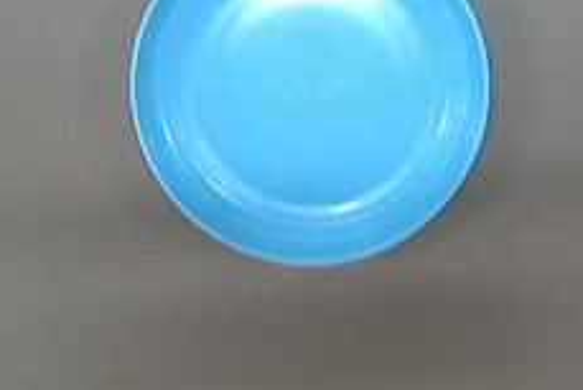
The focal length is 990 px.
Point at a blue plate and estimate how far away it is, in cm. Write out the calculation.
Position in the image: (309, 90)
Opposite edges: (131, 87), (490, 87)
Size in pixels = 490 - 131 = 359 px
True size ~ 19.9 cm
Distance = focal length * true size / size in pixels = 990 * 19.9 / 359 = 54.9 cm
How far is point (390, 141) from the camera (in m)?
0.56
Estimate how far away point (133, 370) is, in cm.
58.8
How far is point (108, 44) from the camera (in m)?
0.57
